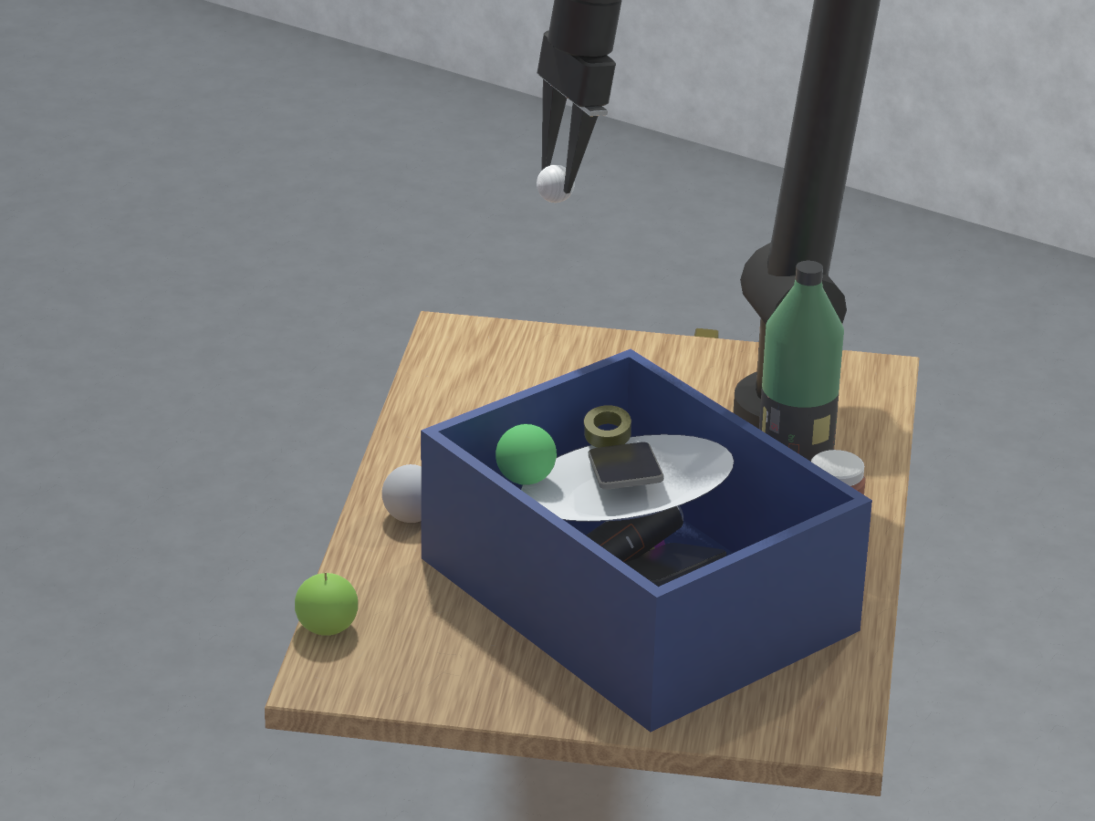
Depth to the ball located at <526, 454>, please. Use a full sentence. Answer: The scene depth at the ball located at <526, 454> is 10.4 feet.
The ball located at <526, 454> less wide than 0.1 feet? Answer: No.
Any idea how wide the bottle located at <802, 367> is? Use a full sentence. Answer: A gripper closing on the bottle located at <802, 367> needs an opening of about 0.3 feet.
How long is the bottle located at <802, 367> in actual size? Use a full sentence. Answer: From one end to the other, the bottle located at <802, 367> is roughly 0.7 feet.
